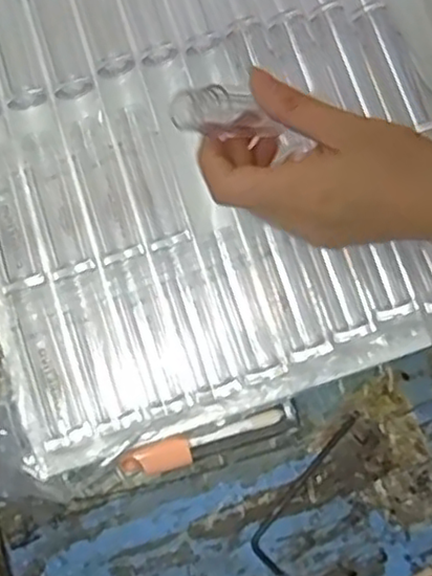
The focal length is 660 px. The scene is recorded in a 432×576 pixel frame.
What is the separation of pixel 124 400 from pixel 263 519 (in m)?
0.132

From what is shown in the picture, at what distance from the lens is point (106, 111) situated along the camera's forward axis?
1.314 feet

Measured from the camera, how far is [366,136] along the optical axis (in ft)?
0.950

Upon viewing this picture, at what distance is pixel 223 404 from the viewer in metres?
0.391

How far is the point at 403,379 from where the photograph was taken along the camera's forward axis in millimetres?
473

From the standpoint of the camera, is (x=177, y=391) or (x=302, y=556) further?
(x=302, y=556)

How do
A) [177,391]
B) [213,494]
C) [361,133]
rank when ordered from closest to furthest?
1. [361,133]
2. [177,391]
3. [213,494]

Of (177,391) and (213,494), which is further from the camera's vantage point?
(213,494)

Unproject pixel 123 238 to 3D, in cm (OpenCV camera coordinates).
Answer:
(-5.7, -3.2, 40.4)

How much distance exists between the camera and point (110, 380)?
392 mm

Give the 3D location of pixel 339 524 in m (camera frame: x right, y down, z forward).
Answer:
(0.078, 0.145, 0.460)

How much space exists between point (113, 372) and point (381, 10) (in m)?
0.288

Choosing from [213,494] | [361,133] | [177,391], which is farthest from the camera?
[213,494]

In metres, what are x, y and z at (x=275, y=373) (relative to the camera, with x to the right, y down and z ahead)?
(0.033, 0.046, 0.395)

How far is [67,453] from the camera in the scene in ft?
1.257

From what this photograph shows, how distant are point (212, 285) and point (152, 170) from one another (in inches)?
3.12

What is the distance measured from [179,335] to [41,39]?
205 mm

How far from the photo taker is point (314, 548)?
0.456 metres

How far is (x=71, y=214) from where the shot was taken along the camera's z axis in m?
0.401

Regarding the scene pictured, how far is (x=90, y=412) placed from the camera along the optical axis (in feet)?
1.277

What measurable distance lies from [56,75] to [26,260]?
116mm

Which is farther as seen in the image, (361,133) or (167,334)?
(167,334)

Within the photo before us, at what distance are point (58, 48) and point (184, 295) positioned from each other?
0.175 metres
